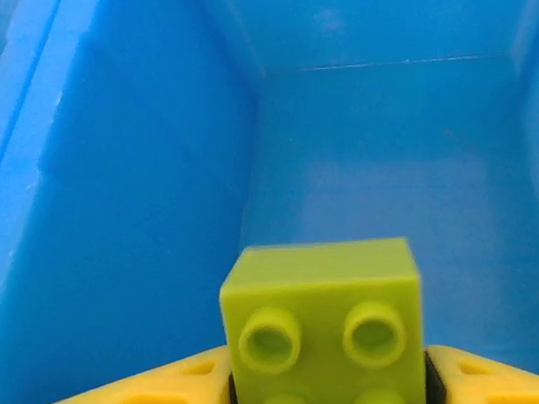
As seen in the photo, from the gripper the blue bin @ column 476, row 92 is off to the right.
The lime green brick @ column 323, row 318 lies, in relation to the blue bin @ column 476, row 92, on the left side of it in the image.
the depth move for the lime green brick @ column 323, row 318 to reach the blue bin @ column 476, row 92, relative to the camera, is farther
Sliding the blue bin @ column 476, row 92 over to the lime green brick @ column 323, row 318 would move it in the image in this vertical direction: down.
